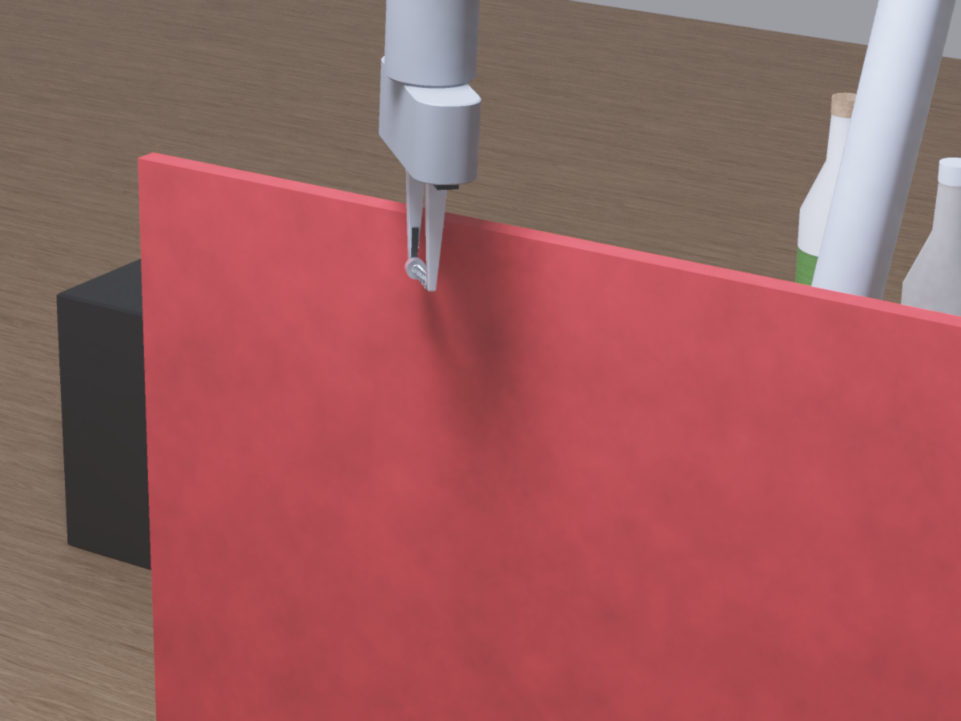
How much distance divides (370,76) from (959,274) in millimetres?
4623

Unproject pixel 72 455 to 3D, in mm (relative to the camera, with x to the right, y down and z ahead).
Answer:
(-633, 147, 3872)

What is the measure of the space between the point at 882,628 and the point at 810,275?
685 mm

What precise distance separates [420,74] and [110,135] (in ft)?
14.575

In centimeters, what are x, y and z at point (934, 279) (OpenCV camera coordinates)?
(40.0, -7.1, 219.4)

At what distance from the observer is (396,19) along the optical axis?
1.778m

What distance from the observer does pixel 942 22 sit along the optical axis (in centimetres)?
187.1

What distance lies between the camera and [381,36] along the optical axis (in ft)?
23.394

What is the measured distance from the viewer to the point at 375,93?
21.471 feet

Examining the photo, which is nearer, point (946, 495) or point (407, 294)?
point (946, 495)

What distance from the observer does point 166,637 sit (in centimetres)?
218.1

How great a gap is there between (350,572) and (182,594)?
187 mm

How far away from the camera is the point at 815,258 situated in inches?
95.03

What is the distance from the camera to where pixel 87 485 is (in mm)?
3874

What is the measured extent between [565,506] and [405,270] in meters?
0.219

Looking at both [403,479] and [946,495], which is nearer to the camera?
[946,495]

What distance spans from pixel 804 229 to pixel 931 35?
562 mm

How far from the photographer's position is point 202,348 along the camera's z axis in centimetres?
205.8

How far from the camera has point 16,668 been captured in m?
3.558

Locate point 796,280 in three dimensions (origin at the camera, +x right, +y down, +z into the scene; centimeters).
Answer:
(31.0, -7.8, 244.9)

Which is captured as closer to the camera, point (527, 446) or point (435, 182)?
point (435, 182)
